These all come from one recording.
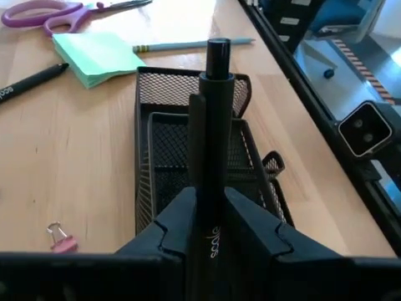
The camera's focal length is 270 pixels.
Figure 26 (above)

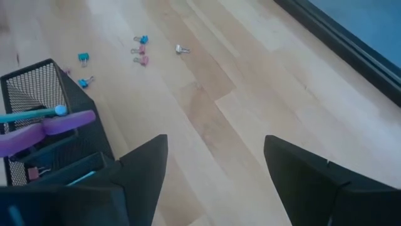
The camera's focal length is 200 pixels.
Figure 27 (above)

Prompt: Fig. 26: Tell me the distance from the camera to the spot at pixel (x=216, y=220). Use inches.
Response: ~3.8 in

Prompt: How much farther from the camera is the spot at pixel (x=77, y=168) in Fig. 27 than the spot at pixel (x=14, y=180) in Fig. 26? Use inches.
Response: 1.9 in

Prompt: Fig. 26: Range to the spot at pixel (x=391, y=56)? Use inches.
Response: ~101.7 in

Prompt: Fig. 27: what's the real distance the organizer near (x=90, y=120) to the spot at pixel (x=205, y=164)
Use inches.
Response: ~6.1 in

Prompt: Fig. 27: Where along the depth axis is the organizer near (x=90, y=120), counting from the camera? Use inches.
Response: ~6.4 in

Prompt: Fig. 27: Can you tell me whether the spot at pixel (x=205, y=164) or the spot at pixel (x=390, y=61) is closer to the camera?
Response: the spot at pixel (x=205, y=164)

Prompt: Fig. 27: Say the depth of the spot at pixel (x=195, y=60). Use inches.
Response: ~13.7 in

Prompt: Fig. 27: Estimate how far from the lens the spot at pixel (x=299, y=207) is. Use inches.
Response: ~3.0 in

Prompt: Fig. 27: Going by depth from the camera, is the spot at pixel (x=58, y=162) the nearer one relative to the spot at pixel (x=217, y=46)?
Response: yes

